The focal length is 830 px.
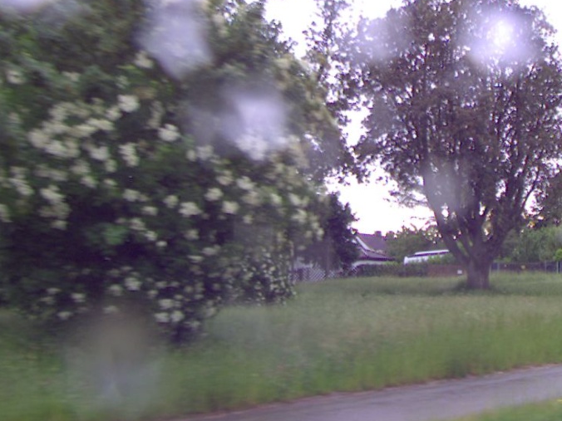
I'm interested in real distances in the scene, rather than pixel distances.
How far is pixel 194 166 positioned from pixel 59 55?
204 cm

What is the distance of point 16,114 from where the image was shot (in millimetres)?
9674

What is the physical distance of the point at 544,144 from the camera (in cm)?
2841

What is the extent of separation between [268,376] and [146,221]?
2.33 meters

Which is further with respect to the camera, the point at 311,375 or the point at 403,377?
the point at 403,377

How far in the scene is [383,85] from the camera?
30.4 metres

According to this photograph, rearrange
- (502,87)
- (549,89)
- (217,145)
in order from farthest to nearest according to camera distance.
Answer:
(502,87)
(549,89)
(217,145)

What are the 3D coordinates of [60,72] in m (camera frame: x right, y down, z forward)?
(-2.41, -1.45, 9.46)

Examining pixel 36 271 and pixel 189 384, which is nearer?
pixel 189 384

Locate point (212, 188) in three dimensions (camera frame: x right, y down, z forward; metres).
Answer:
(-0.75, -0.23, 9.41)

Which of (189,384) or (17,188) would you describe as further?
(17,188)

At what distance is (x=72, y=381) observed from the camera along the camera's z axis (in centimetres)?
752

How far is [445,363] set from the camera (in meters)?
9.69

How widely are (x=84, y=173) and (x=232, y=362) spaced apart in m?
2.53

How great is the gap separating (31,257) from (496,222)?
22709mm

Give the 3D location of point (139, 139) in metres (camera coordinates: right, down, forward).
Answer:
(-1.59, -0.76, 9.63)

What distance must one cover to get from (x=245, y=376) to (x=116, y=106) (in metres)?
3.31

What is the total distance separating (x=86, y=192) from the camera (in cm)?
900

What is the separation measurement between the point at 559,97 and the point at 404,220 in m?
36.8

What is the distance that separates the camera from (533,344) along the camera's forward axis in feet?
35.8

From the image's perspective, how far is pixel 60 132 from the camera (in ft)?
28.0

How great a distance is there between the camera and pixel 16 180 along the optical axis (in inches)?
341

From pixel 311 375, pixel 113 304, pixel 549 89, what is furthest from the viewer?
pixel 549 89
